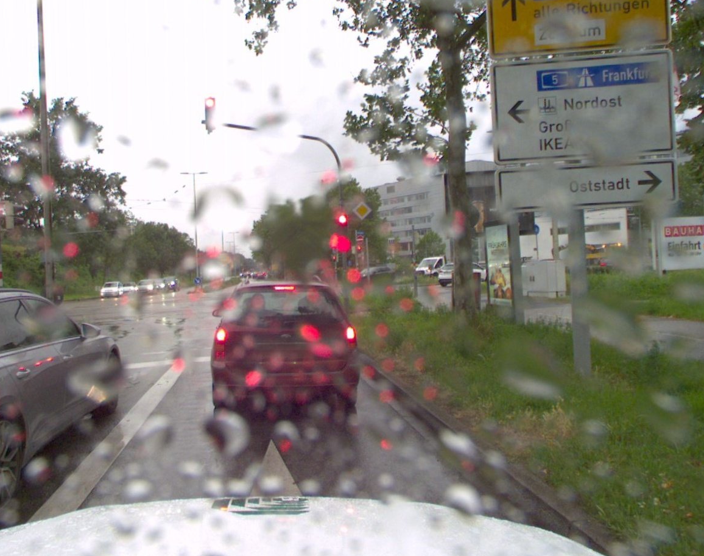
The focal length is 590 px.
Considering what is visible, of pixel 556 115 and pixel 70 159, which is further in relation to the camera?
pixel 70 159

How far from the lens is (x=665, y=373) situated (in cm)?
695

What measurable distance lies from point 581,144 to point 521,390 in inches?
112

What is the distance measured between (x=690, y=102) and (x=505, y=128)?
6.15ft

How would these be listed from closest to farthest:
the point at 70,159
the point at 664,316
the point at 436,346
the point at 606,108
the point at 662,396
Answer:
the point at 662,396 < the point at 606,108 < the point at 436,346 < the point at 664,316 < the point at 70,159

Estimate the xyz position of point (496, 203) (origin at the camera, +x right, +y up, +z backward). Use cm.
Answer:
(160, 85, -724)

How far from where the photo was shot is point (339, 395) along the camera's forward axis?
254 inches

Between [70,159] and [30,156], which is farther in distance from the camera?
[70,159]

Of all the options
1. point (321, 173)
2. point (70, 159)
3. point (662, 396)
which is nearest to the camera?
point (662, 396)

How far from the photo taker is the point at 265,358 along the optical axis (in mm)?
6112

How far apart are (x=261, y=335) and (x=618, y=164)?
4.46 meters

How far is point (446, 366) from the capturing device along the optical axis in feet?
26.2

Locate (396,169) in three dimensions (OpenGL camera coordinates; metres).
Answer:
(0.49, 1.31, -7.44)

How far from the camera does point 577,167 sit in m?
7.23

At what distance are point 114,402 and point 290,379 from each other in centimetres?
208

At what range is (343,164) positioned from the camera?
16.9m

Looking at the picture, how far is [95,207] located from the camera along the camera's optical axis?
6005cm

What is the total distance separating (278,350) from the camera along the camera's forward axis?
20.1 feet

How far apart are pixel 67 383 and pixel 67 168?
60331 millimetres

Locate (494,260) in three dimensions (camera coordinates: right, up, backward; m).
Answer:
(1.62, 0.20, -7.42)

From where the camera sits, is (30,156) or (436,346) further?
(30,156)

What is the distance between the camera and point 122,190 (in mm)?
62668

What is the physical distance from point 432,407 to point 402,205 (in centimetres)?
243
